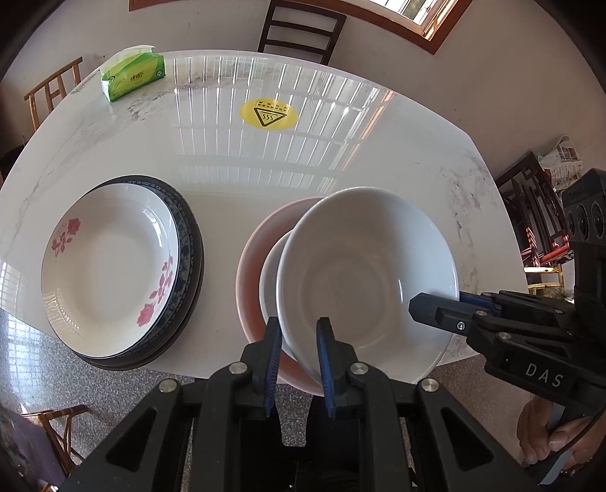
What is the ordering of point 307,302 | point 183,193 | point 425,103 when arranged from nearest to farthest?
point 307,302 < point 183,193 < point 425,103

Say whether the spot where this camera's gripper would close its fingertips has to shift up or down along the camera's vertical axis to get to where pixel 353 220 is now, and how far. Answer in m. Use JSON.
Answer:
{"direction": "up", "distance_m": 0.061}

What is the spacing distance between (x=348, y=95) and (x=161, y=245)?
0.490 meters

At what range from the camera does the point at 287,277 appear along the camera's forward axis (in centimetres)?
10.9

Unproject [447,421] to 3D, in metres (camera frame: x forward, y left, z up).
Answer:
(0.052, -0.050, -0.054)

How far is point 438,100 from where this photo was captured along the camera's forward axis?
3.178 feet

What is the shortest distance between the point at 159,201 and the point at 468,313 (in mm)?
257

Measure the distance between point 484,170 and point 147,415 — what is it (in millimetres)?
863

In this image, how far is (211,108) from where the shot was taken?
0.303 m

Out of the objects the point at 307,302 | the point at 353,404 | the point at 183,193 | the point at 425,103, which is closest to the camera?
the point at 353,404

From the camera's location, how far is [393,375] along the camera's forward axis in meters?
0.127

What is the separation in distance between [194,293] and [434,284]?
18.8 centimetres

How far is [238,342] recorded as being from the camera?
20.5 centimetres

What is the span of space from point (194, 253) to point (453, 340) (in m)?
0.350

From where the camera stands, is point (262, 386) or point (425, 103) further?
point (425, 103)

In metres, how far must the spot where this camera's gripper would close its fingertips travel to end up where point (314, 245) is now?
0.046

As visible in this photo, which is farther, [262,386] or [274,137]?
[274,137]

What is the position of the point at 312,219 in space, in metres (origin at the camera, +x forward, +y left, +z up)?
(0.120, -0.007, 0.022)

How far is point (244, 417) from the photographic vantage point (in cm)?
6.8

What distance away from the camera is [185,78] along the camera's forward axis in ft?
1.063

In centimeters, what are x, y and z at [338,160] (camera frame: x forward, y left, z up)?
(31.9, -5.8, 15.1)

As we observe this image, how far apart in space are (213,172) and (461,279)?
0.399m

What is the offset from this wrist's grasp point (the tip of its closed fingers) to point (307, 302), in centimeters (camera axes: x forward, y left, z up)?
(1.9, -0.6, 0.8)

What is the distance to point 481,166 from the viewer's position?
521mm

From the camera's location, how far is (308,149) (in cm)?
31.3

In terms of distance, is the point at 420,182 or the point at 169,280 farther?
the point at 420,182

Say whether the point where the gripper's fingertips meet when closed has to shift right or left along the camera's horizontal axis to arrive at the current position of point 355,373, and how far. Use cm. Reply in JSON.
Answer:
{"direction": "right", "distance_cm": 2.1}
